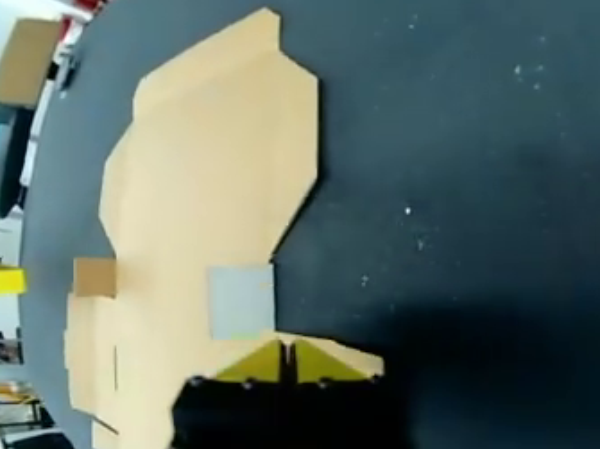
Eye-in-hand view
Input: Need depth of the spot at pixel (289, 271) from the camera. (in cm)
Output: 20.3 cm
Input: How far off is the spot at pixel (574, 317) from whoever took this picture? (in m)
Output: 0.116 m
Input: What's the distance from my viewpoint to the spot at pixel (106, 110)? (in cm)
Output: 40.1 cm
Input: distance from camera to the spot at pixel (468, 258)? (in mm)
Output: 147 mm
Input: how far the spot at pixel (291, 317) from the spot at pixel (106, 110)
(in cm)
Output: 36.1 cm
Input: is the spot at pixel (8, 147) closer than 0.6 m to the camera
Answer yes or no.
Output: No
